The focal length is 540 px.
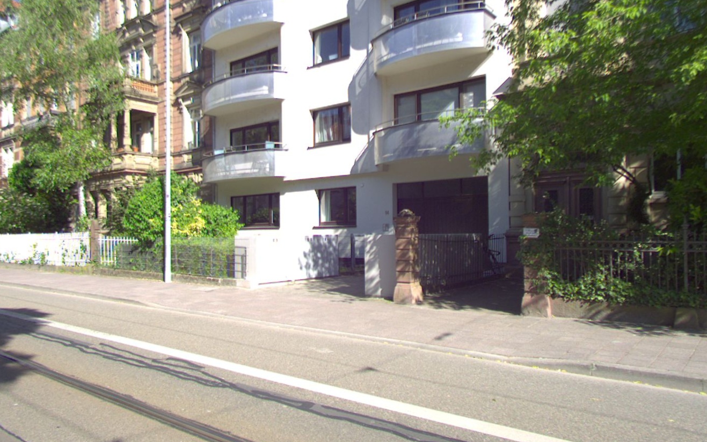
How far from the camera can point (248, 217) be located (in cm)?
2323

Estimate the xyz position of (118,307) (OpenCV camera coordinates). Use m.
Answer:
(-5.05, 1.81, 11.17)

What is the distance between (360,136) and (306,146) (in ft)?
8.05

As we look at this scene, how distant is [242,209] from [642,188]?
16.0m

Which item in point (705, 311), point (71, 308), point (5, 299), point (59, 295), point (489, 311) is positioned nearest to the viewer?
point (705, 311)

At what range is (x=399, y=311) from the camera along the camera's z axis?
9852 millimetres

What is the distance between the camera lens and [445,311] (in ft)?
31.8

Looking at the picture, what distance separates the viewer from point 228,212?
807 inches

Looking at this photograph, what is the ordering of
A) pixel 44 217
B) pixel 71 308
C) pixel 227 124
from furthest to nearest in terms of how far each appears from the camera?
pixel 44 217 → pixel 227 124 → pixel 71 308

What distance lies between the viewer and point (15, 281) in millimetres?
16866

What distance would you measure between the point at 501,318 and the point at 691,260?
2749mm

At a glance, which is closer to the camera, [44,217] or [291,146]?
[291,146]

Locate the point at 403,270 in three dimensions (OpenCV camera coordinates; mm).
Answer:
(962, 928, 10490)

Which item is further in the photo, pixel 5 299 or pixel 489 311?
pixel 5 299

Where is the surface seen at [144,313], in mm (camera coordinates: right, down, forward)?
(-4140, 1788, 10305)

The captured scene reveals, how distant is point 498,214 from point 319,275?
5.37m

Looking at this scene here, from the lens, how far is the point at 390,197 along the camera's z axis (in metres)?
17.7

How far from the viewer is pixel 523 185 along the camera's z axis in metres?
15.1

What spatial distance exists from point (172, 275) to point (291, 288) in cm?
415

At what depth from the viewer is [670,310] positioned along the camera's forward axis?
806cm

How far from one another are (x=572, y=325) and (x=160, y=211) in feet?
40.3

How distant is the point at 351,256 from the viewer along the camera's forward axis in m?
16.9

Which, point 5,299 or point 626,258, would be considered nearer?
point 626,258
